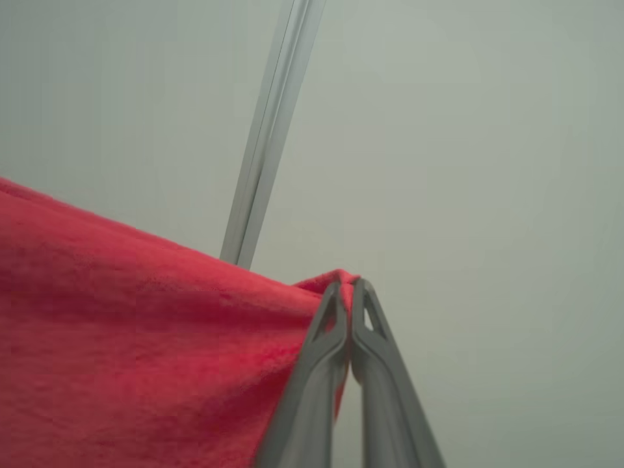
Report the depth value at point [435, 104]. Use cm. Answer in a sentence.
Its depth is about 53.6 centimetres.
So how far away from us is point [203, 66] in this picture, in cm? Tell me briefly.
Looks like 63.6 centimetres.
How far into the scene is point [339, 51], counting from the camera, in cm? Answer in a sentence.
I'd estimate 56.4 centimetres.
